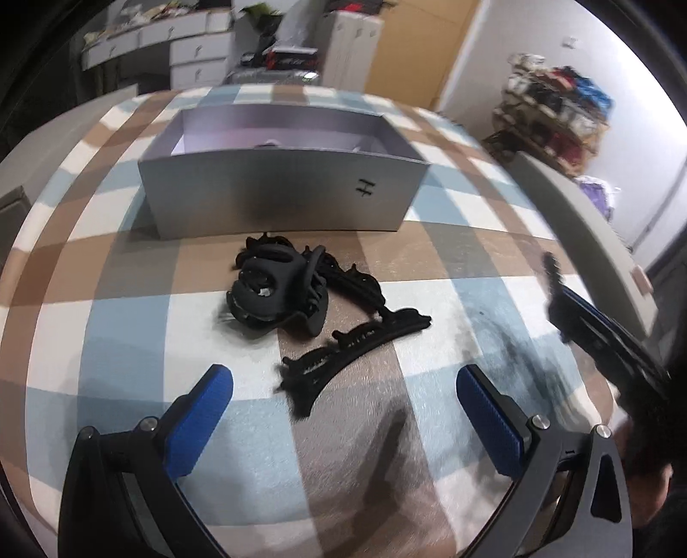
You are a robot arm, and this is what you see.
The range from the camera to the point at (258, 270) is 12.2 centimeters.
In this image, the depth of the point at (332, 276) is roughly 15.4 centimeters.
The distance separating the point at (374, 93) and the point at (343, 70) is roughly 75.8 centimeters.
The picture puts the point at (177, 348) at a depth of 11.7 centimeters.
